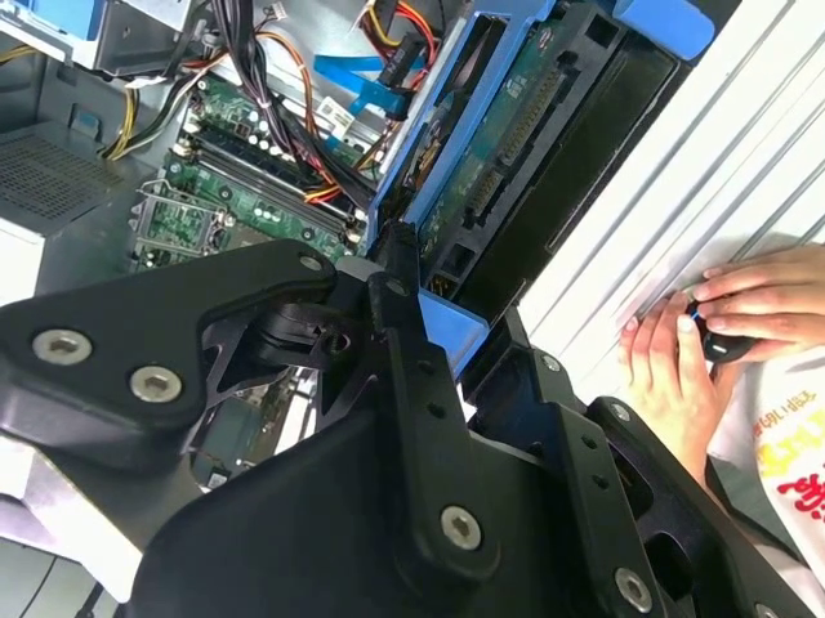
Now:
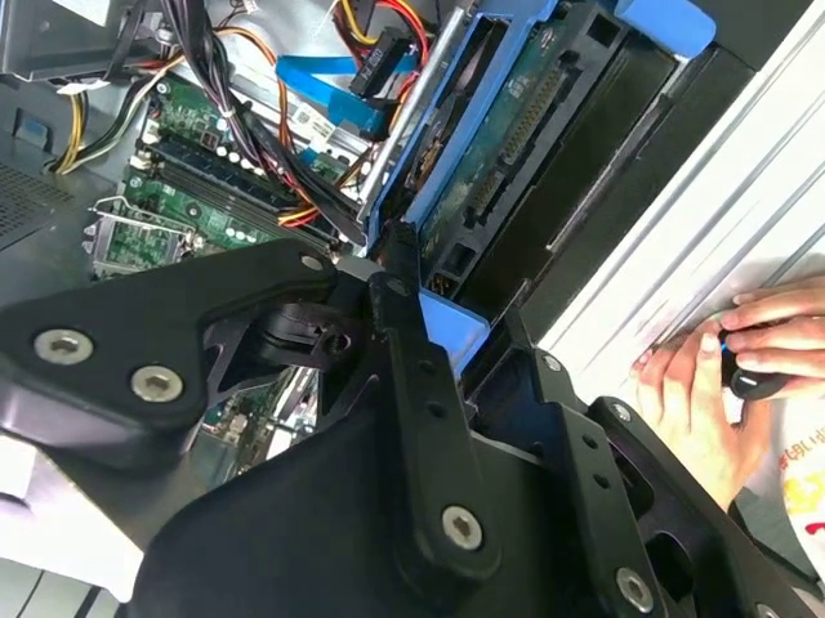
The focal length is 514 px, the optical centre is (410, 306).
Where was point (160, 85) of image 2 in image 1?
[201, 82]
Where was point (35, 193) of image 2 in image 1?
[93, 175]
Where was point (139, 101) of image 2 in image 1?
[182, 96]
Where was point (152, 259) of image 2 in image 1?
[187, 237]
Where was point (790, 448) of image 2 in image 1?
[764, 417]
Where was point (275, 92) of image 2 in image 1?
[300, 88]
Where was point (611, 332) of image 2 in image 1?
[597, 305]
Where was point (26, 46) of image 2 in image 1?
[114, 47]
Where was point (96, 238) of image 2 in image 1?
[140, 217]
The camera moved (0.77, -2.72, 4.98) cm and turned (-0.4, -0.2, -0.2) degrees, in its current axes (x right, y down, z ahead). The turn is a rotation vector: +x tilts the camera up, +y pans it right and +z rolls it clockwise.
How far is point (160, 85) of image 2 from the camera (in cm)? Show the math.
In image 1: (201, 82)
Lens distortion: small
Corrected for the turn = (201, 82) rotated by (0.4, 0.2, 0.2) degrees = (203, 77)
Disparity in x = 203 - 160 = 43 px
Pixels from centre = 203 - 410 = -207 px
Depth = (focal length * move right - pixels from centre * move ahead) / disparity = (514 * 0.77 - (-207) * 4.98) / 43 = (395.78 - (-1030.86)) / 43 = 1426.64 / 43 = 33.2 cm
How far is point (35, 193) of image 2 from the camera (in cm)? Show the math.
In image 1: (93, 175)
Lens distortion: small
Corrected for the turn = (93, 175) rotated by (0.4, 0.2, 0.2) degrees = (95, 170)
Disparity in x = 95 - 35 = 60 px
Pixels from centre = 95 - 410 = -315 px
Depth = (focal length * move right - pixels from centre * move ahead) / disparity = (514 * 0.77 - (-315) * 4.98) / 60 = (395.78 - (-1568.7)) / 60 = 1964.48 / 60 = 32.7 cm
